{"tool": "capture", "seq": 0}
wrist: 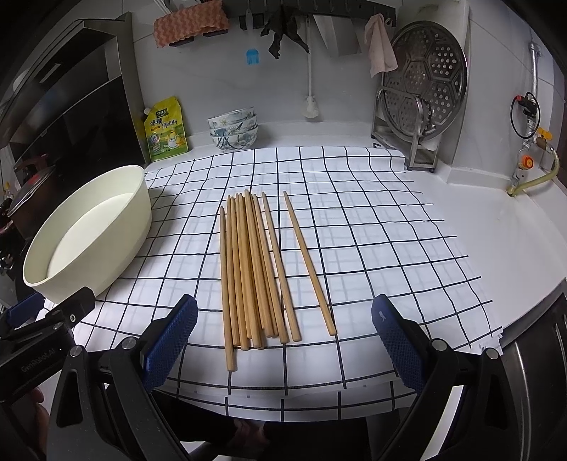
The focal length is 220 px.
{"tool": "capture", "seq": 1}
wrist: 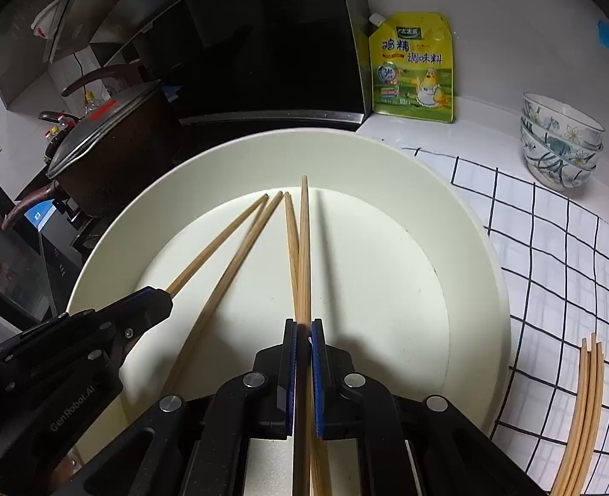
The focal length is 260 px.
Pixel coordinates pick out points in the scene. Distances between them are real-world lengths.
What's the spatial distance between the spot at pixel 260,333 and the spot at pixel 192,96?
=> A straight line from the spot at pixel 260,333 to the spot at pixel 192,96 would be 22.7 inches long.
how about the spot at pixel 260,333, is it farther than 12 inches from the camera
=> no
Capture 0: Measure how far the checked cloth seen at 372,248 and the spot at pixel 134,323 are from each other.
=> The distance from the checked cloth seen at 372,248 to the spot at pixel 134,323 is 11.6 inches.
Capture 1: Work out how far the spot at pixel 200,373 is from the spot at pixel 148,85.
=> The straight-line distance between the spot at pixel 200,373 and the spot at pixel 148,85 is 12.4 inches.
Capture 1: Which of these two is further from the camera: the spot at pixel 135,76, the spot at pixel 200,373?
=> From the camera's viewpoint, the farther of the spot at pixel 135,76 and the spot at pixel 200,373 is the spot at pixel 135,76.
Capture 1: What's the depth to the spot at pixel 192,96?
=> Relative to the camera, the spot at pixel 192,96 sits at a depth of 19.6 inches.
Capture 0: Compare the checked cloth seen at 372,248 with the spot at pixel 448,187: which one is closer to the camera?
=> When the checked cloth seen at 372,248 and the spot at pixel 448,187 are compared by distance to the camera, the closer is the checked cloth seen at 372,248.
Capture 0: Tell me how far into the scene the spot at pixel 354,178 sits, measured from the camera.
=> The estimated depth of the spot at pixel 354,178 from the camera is 14.9 inches.
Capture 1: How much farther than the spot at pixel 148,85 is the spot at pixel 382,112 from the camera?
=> Compared with the spot at pixel 148,85, the spot at pixel 382,112 is farther from the lens by 5.3 inches.
